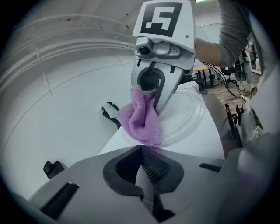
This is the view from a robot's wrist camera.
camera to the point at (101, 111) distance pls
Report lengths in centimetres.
Roughly 154.1cm from the viewpoint.

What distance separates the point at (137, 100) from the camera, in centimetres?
It's about 10.7cm away.

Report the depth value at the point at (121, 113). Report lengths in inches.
That's 4.8in.

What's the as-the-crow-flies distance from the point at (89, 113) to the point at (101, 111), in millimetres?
It comes to 288mm.

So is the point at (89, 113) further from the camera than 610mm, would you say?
Yes.

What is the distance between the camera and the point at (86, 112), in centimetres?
Maybe 127.7cm.

